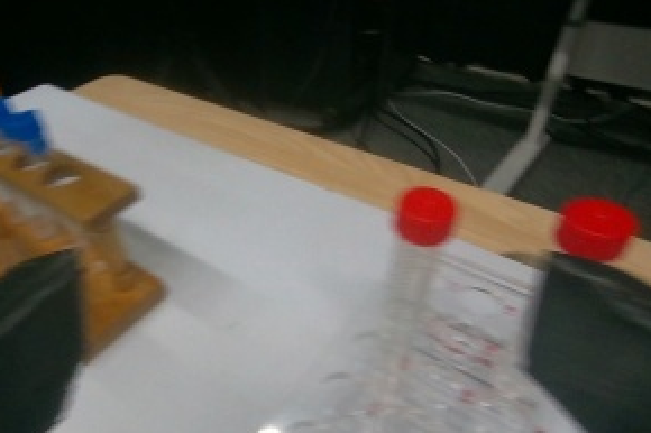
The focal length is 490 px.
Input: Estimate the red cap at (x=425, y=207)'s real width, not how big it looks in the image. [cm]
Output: Probably around 1.8 cm.
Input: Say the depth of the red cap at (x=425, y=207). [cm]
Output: Approximately 16.4 cm.
